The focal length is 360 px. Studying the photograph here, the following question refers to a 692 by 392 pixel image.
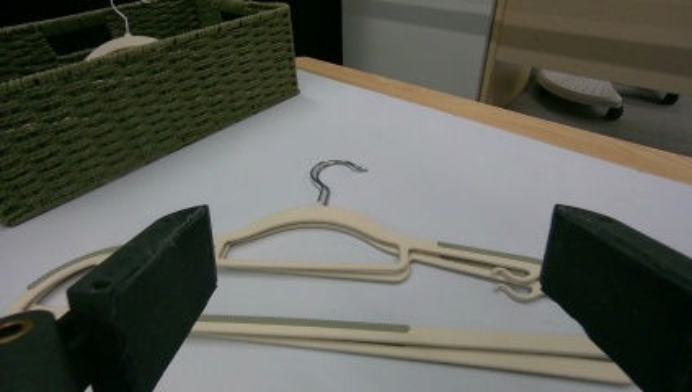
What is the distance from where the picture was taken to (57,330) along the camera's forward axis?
0.184ft

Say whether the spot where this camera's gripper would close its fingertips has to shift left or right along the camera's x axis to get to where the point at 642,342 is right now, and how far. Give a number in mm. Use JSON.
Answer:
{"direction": "right", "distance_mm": 48}

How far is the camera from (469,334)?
224mm

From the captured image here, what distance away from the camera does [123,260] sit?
6.5 centimetres

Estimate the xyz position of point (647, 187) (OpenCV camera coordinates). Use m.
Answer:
(0.278, -0.008, 0.324)

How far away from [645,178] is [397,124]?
10.05 inches

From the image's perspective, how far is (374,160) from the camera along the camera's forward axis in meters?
0.38

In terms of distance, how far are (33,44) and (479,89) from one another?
1.41m

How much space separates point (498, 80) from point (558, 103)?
455 mm

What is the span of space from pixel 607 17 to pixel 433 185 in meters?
1.20

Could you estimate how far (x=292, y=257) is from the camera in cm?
28.6

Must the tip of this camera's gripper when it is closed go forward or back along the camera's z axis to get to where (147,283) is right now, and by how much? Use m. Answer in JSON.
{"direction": "back", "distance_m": 0.048}

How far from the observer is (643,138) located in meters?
1.46

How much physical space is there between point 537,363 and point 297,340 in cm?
14.5

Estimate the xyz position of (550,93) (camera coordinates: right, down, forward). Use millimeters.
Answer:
(1062, -525, 1822)

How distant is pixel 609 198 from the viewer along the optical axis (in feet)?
1.03

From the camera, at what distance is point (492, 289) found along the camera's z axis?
0.25 meters

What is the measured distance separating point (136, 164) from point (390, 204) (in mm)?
284

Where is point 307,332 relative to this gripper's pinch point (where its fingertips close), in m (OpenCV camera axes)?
(-0.033, 0.083, 0.119)

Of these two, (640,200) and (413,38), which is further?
(413,38)

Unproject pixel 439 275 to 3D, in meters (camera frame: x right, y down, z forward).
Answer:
(0.070, 0.059, 0.263)

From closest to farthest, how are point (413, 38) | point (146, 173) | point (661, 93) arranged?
point (146, 173), point (413, 38), point (661, 93)

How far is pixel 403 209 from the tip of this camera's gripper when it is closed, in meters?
0.21

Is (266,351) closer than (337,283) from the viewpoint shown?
Yes

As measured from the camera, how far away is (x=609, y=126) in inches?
60.98

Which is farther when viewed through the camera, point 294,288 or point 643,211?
point 643,211

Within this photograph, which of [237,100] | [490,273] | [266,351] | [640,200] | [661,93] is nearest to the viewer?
[266,351]
